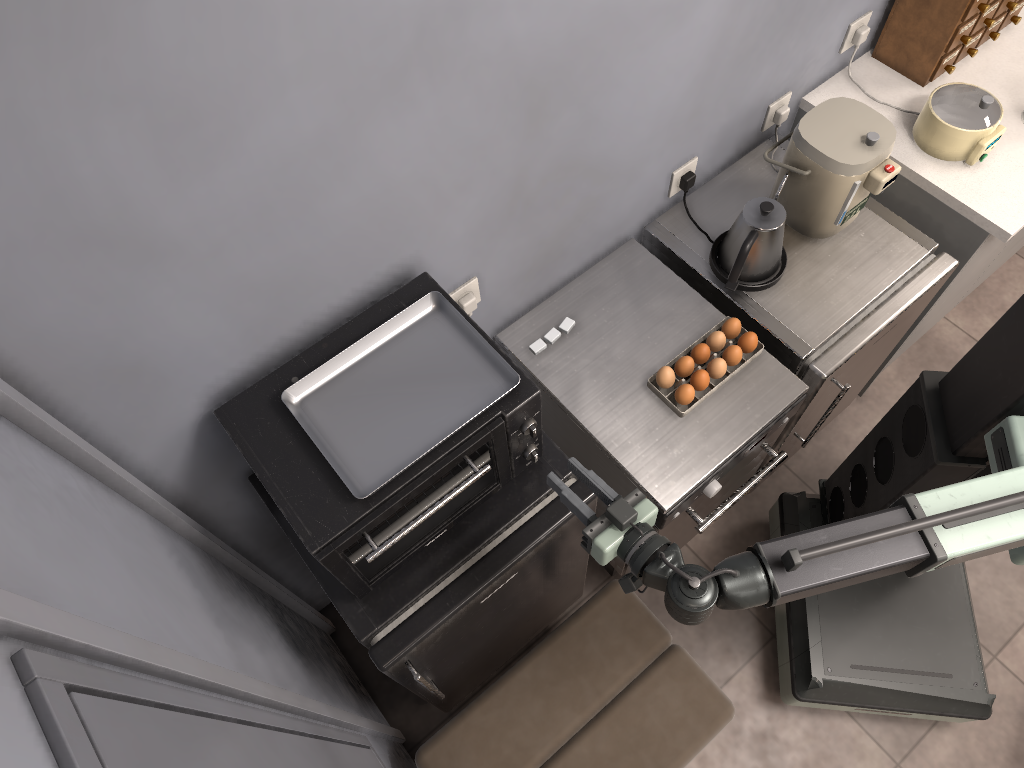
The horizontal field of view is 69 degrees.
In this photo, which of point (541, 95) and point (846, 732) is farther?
point (846, 732)

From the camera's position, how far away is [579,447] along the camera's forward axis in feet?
5.715

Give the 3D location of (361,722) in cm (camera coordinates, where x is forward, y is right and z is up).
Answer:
(162.7, -33.0, -74.3)

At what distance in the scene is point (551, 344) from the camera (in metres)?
1.732

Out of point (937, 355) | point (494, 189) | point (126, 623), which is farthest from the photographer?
point (937, 355)

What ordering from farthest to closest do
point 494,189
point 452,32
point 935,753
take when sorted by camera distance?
point 935,753 > point 494,189 > point 452,32

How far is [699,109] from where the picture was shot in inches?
65.46

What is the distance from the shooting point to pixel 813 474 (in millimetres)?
2389

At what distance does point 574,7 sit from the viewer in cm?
118.0

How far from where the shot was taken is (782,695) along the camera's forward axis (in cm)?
201.1

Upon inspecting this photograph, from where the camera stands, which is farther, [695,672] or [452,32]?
[695,672]

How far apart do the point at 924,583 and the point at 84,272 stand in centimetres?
202.6

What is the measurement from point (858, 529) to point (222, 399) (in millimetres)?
1023

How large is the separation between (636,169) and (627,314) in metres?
0.332

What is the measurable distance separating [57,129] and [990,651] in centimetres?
249.7

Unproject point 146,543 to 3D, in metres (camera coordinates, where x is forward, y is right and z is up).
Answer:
(1.104, -0.544, -0.238)

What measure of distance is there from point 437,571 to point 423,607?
6.8 centimetres

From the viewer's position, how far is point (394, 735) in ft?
6.351

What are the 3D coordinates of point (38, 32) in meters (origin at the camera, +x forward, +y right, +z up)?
(0.721, -0.461, 0.342)

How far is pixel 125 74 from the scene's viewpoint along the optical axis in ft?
2.630

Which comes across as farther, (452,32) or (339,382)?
(339,382)

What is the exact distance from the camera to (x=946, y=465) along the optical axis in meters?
1.438

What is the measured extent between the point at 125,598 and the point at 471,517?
66.7 centimetres
